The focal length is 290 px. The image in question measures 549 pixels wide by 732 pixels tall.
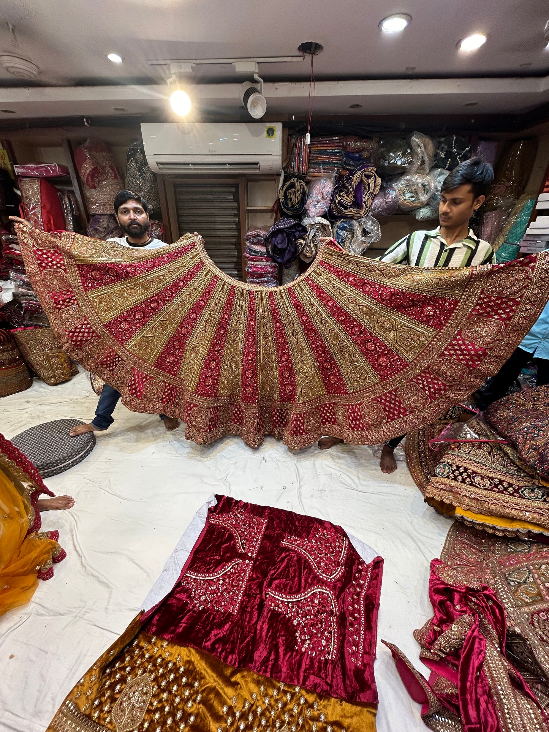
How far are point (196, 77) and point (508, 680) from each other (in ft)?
11.7

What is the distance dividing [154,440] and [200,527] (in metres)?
0.78

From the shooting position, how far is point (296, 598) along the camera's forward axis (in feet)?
3.73

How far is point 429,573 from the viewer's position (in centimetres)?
126

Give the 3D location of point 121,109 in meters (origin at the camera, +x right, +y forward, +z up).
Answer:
(-1.35, 2.55, 2.27)

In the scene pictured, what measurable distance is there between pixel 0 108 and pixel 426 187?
12.5 ft

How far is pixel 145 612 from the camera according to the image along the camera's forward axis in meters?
1.06

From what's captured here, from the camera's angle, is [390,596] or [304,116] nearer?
[390,596]

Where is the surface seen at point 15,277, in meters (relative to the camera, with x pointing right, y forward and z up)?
(-2.56, 2.86, 0.88)

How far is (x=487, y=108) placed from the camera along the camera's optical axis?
2.41 metres

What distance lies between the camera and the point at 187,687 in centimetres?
91

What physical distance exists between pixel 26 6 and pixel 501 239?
3604mm

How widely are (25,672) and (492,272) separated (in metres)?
2.22

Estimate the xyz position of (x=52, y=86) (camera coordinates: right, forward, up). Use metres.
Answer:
(-1.79, 2.32, 2.25)

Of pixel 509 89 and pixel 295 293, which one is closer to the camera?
pixel 295 293

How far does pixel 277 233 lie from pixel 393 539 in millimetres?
2554

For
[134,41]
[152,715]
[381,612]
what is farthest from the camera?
[134,41]

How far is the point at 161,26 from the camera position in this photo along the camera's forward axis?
1.63 m

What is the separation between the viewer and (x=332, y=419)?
168cm

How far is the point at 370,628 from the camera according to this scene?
1.06 metres

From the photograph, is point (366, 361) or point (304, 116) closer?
point (366, 361)

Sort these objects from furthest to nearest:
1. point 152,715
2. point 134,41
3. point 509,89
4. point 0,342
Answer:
1. point 0,342
2. point 509,89
3. point 134,41
4. point 152,715

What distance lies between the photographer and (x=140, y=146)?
110 inches
